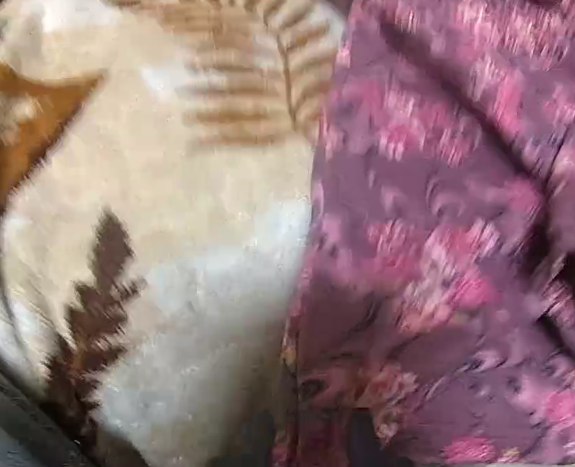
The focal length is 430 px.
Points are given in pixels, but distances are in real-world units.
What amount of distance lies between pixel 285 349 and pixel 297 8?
0.684 ft

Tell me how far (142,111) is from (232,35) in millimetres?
74

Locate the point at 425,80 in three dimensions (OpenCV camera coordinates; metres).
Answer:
(0.076, -0.090, 0.224)

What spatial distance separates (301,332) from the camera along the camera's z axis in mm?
154

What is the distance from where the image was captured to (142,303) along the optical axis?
151mm

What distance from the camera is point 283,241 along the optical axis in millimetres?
171

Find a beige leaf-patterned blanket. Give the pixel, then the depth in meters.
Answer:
(66,190), 0.163 meters

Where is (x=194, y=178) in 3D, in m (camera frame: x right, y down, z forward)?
(-0.039, -0.024, 0.176)

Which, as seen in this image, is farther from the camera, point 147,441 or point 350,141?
point 350,141

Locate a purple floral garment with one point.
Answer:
[504,245]

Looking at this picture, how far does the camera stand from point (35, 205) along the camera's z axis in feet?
0.515

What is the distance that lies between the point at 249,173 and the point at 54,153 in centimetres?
8.8

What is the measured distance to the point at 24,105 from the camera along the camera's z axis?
0.553 feet

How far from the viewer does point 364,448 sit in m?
0.092

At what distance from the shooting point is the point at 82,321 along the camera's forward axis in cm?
14.7

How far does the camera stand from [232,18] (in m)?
0.229

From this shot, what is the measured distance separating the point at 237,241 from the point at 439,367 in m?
0.097

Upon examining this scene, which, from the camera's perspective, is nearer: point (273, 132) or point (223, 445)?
point (223, 445)

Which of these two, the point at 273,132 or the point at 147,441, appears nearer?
the point at 147,441
